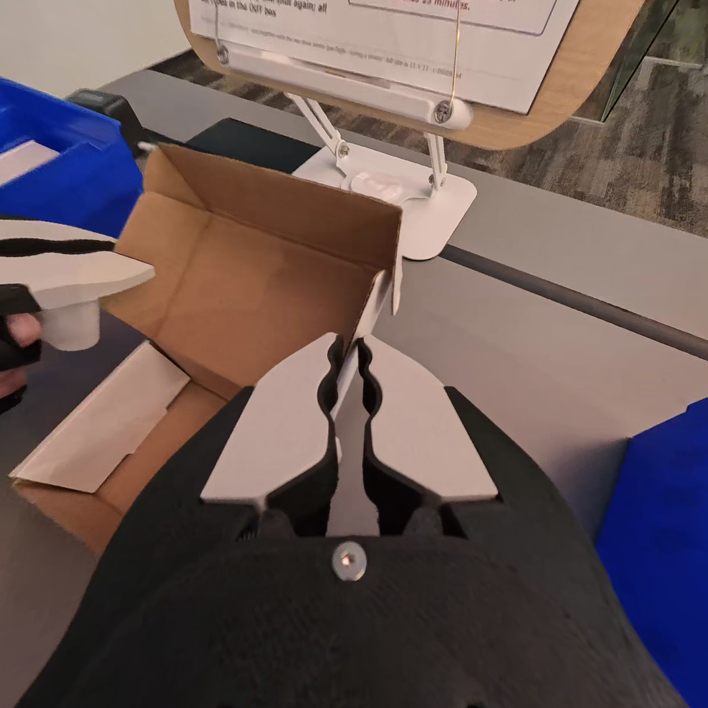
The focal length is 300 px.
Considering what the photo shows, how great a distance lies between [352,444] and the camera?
0.23 metres

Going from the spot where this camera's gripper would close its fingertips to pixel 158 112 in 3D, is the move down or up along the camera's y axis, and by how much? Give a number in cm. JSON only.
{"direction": "up", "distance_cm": 38.9}

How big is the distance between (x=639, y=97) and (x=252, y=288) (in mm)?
3277

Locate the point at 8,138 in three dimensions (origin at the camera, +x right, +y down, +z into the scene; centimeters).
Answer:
(-39.7, -24.8, 34.2)

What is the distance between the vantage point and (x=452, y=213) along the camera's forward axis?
0.35m

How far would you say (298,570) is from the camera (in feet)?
0.16

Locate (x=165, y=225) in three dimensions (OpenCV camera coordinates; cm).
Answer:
(-11.9, -8.1, 18.8)

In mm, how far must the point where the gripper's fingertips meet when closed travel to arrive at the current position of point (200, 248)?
139

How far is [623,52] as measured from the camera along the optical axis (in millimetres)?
2308

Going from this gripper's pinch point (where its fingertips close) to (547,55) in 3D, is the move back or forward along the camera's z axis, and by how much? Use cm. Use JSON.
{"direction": "forward", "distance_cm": 2.3}

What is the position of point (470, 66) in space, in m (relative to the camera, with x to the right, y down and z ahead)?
(0.072, -0.177, 0.184)

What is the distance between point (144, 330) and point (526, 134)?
283 millimetres

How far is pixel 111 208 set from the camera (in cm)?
29.3

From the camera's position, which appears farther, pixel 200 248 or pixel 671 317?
pixel 671 317

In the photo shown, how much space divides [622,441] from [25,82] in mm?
3268

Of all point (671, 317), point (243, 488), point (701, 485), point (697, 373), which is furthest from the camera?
point (671, 317)

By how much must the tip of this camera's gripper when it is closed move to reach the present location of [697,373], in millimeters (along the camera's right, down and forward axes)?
(296, 24, 109)

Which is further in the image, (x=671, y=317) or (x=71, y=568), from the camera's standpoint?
(x=671, y=317)

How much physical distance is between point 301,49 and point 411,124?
0.10 meters

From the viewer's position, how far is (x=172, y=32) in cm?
235.5

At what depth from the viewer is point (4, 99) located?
0.33 metres

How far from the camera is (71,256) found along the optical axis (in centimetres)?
15.6

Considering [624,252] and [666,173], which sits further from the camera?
[666,173]

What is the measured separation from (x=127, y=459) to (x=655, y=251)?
54.3 cm

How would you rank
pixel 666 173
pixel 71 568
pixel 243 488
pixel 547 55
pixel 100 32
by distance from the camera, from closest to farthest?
pixel 243 488 → pixel 547 55 → pixel 71 568 → pixel 666 173 → pixel 100 32

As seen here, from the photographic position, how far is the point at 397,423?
8.2 cm

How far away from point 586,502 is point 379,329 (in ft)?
0.66
